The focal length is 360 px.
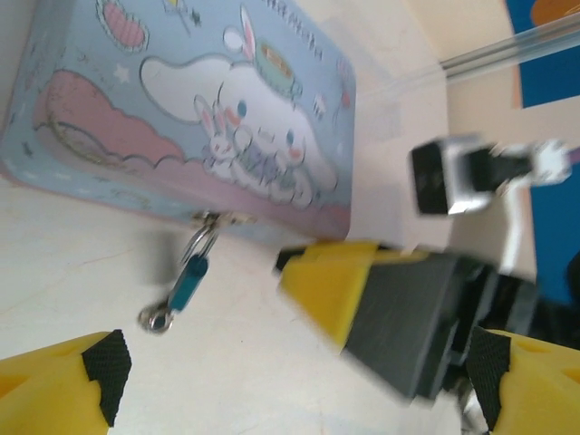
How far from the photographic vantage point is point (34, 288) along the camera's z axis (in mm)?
157

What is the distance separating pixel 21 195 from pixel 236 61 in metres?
0.113

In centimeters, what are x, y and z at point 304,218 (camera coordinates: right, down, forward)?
(0.7, 0.1, 19.2)

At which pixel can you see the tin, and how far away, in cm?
(180, 100), 14.1 cm

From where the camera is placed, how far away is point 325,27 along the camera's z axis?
1.237 ft

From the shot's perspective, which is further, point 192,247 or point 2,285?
point 192,247

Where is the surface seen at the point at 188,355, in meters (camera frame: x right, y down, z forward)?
(-0.062, 0.083, 0.213)

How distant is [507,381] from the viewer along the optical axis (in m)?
0.078

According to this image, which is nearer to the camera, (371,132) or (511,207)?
(511,207)

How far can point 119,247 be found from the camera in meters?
0.187

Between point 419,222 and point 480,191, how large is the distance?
0.378 metres

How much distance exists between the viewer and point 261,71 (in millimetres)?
177

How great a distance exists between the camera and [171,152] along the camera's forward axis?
0.134 meters

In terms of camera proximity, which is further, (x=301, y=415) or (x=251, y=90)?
(x=301, y=415)

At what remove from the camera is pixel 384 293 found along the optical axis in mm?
135

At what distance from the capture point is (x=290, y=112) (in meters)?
0.192

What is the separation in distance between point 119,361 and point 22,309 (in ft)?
0.311

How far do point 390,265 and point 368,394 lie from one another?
297 mm
